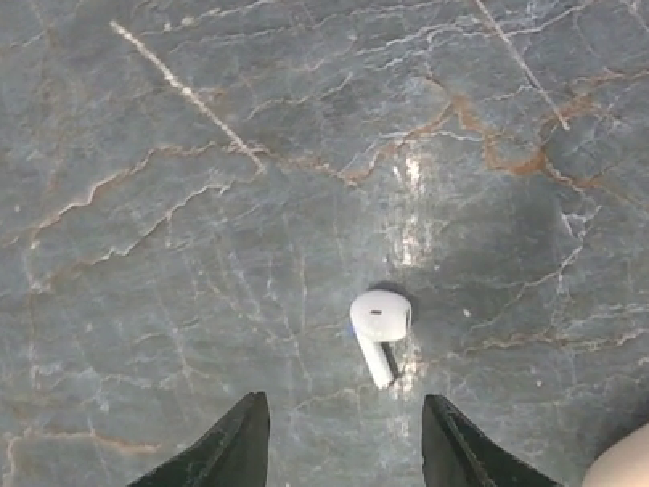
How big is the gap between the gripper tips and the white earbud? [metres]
0.044 m.
